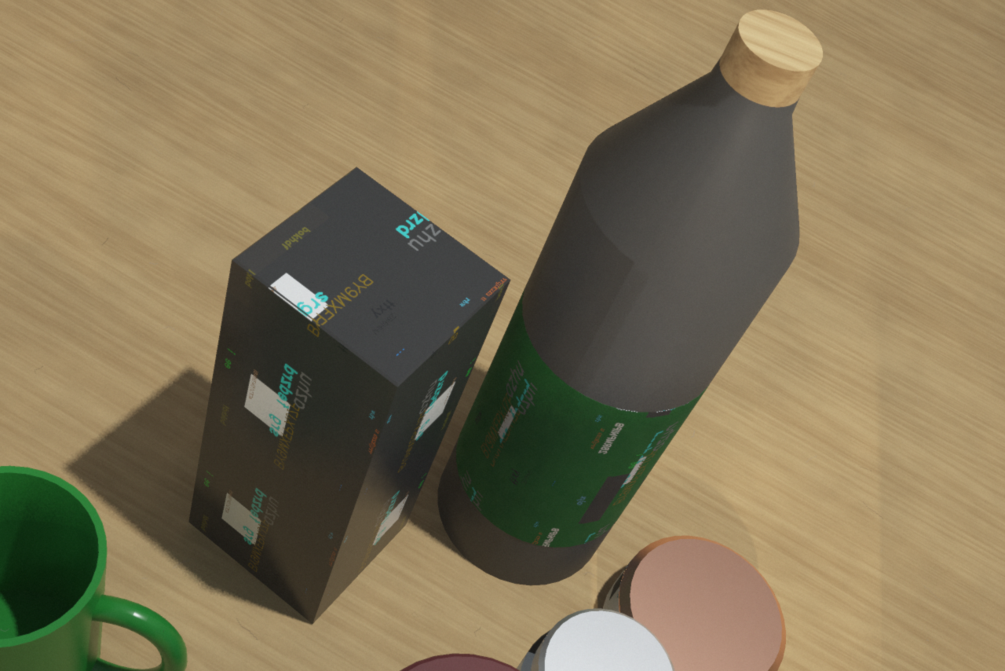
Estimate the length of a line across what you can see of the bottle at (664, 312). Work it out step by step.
True span ~ 8.4 cm
Edges: (549, 233), (728, 355)
Span in the image = sqrt((728 - 549)**2 + (355 - 233)**2) = 217 px
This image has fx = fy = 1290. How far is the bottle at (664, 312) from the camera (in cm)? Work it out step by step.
Distance = focal length * true span / span in the image = 1290 * 8.4 / 217 = 49.9 cm
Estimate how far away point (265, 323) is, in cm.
47.0
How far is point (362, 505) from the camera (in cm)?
51.9
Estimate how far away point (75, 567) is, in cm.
52.8
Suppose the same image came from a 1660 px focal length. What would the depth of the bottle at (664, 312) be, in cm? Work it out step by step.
Distance = focal length * true span / span in the image = 1660 * 8.4 / 217 = 64.3 cm
